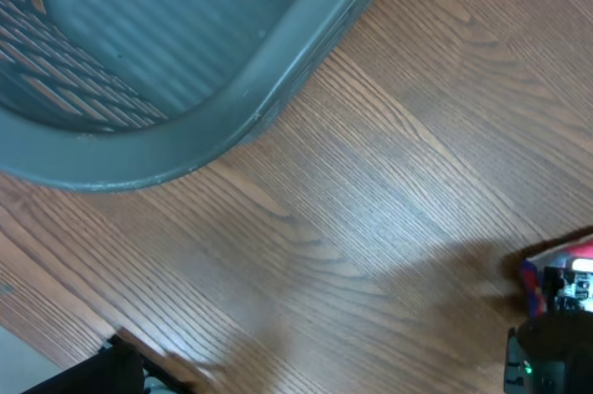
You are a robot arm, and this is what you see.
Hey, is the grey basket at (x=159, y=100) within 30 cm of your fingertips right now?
No
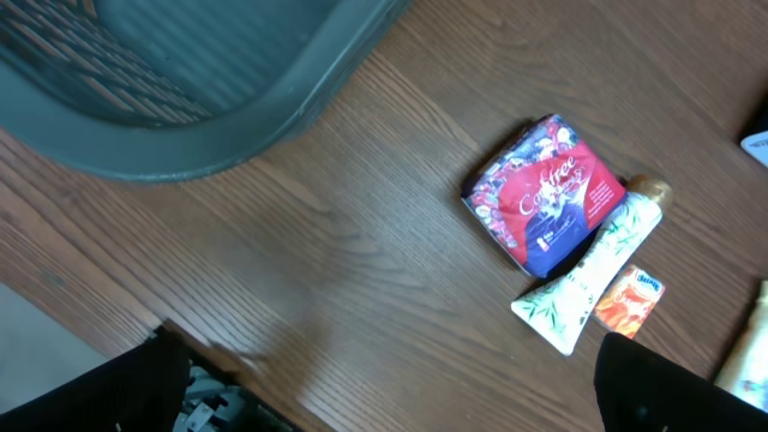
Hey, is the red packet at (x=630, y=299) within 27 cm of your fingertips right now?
No
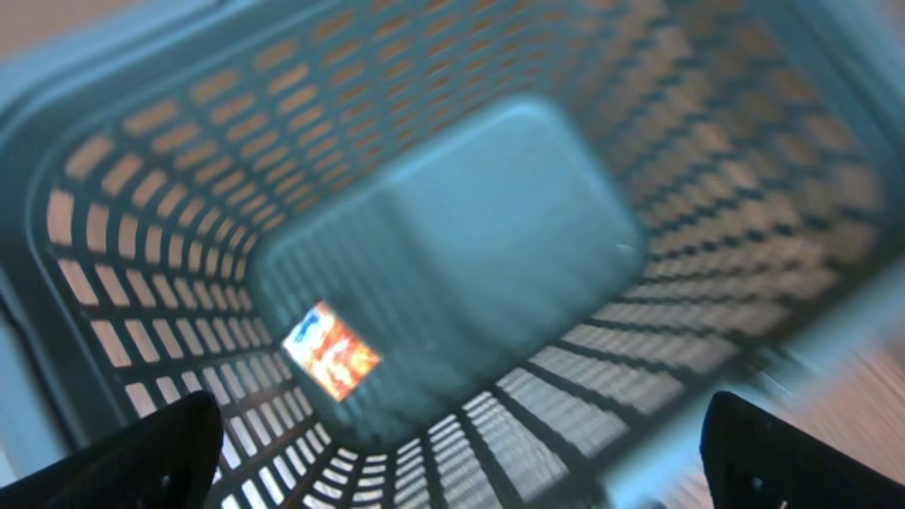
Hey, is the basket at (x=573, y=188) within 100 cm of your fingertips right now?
Yes
